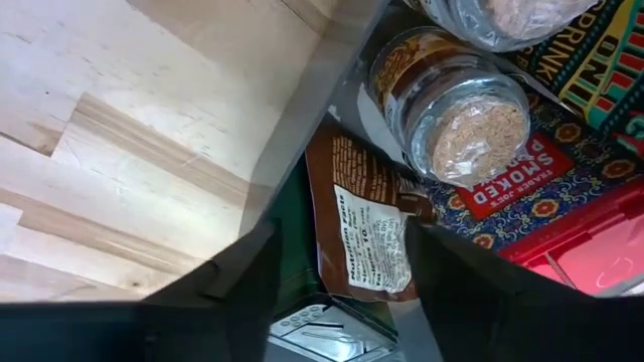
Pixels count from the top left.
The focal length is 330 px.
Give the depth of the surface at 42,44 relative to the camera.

4.9 inches.

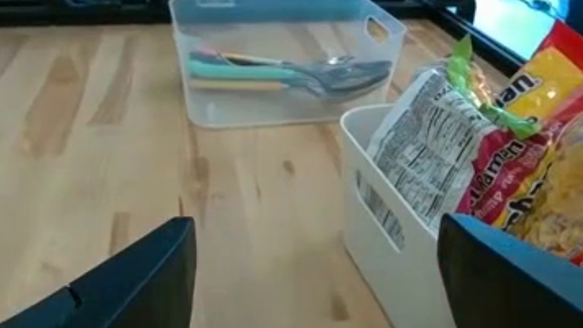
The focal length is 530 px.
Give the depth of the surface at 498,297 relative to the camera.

3.3 inches.

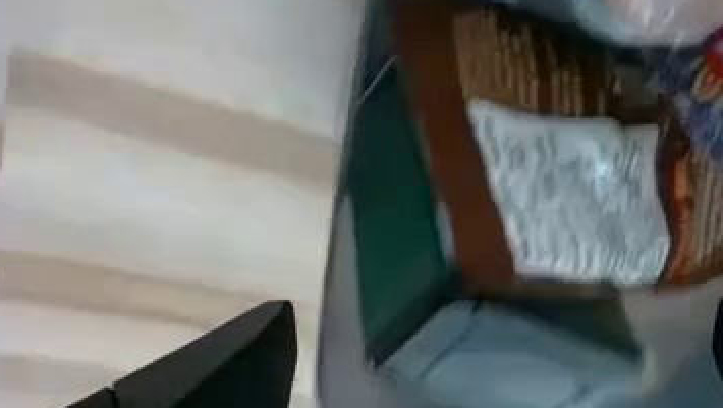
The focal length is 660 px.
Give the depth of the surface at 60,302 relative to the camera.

9.6 inches.

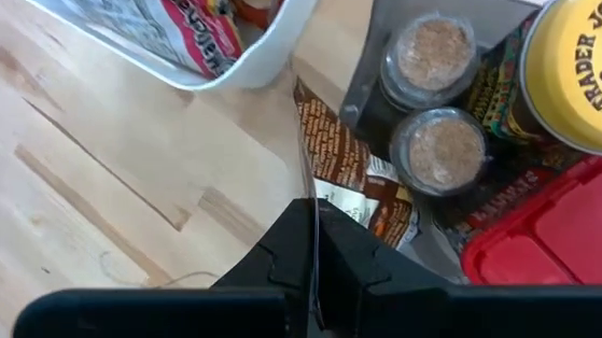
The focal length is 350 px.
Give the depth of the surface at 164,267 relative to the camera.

10.1 inches.

